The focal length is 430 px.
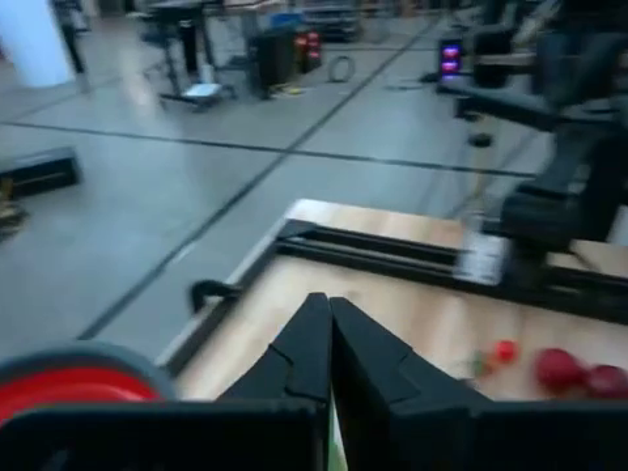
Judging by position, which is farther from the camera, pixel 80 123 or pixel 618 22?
pixel 80 123

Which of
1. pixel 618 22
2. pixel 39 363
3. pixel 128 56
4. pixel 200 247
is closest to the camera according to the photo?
pixel 39 363

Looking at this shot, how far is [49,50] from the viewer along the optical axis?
178.77 inches

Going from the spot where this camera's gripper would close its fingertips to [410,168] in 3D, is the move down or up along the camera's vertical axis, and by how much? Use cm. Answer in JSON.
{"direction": "up", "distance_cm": 46.2}

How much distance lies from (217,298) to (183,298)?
1376mm

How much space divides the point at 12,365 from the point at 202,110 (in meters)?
4.172

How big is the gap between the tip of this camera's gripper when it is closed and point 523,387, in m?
0.446

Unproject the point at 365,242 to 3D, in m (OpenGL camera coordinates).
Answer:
(0.081, -0.012, -0.687)

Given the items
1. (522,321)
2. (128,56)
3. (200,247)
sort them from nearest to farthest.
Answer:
(522,321) < (200,247) < (128,56)

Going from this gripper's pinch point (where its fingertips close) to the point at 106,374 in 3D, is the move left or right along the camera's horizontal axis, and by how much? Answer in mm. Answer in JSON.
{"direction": "left", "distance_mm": 138}

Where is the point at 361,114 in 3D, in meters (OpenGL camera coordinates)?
(0.404, 1.043, -3.695)

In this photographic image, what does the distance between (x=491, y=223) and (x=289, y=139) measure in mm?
2923

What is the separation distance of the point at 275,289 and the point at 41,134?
416.2cm

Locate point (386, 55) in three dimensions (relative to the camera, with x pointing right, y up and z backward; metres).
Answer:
(0.826, 2.072, -4.946)

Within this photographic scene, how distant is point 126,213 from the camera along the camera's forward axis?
8.336 ft

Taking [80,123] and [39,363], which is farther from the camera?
[80,123]

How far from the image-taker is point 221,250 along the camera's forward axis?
2.173m

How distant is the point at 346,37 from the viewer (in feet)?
16.392

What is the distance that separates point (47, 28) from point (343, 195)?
414.3cm

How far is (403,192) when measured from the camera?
8.405 feet

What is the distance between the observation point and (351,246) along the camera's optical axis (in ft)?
2.280

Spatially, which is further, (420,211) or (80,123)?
(80,123)

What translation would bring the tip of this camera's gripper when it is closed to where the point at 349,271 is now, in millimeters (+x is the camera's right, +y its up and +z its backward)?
(50, -35, -545)

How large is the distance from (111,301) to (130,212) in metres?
0.819

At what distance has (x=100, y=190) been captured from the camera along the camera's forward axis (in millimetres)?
2827

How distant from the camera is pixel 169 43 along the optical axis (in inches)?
158.88

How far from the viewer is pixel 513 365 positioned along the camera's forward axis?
0.493 metres
